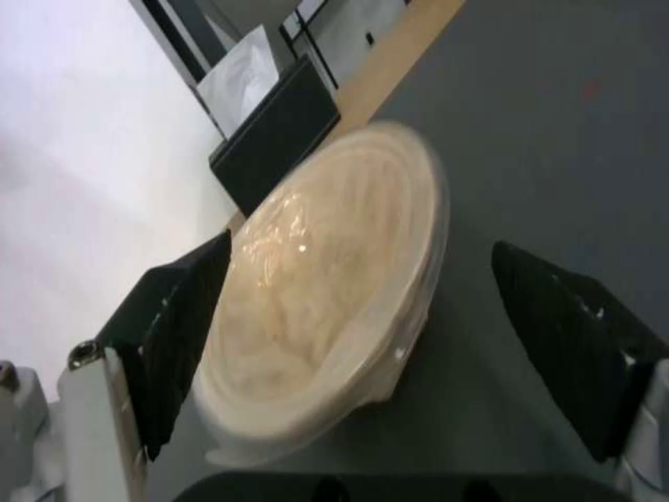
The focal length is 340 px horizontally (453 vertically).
Relative to the bowl at [327, 278], how far back does point [283, 41] sit? Answer: 215.5 cm
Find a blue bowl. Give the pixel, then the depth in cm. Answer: not in view
